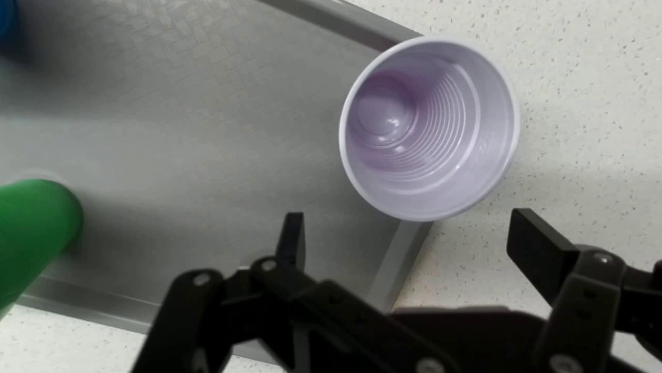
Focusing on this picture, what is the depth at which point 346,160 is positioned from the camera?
18.9cm

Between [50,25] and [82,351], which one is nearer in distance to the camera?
[50,25]

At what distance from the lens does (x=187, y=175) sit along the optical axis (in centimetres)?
30.5

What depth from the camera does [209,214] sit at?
12.47 inches

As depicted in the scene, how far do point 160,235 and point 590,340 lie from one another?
0.31 meters

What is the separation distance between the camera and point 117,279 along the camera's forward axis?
327 millimetres

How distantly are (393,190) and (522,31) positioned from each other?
0.18 meters

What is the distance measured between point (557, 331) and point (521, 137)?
0.925 feet

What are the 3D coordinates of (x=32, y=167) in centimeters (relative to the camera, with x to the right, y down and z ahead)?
(-22.8, -1.5, 29.3)

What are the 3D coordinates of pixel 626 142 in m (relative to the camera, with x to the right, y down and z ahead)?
(0.260, -0.038, 0.332)

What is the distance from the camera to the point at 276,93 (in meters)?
0.29

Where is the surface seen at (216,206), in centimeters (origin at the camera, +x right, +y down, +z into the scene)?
(-9.4, 1.6, 31.5)

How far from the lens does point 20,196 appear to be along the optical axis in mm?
257

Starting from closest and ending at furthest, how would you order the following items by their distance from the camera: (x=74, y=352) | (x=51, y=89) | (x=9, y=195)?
1. (x=9, y=195)
2. (x=51, y=89)
3. (x=74, y=352)

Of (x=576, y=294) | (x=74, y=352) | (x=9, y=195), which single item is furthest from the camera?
(x=74, y=352)

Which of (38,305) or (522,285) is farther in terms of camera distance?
(522,285)

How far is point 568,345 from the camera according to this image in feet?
0.24

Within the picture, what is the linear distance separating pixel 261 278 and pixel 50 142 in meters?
0.27

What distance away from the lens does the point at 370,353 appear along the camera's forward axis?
0.242 ft

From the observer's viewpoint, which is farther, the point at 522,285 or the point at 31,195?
the point at 522,285

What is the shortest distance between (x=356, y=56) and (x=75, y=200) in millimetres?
246

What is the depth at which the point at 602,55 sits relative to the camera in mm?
307

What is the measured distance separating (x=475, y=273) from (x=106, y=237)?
32.7cm
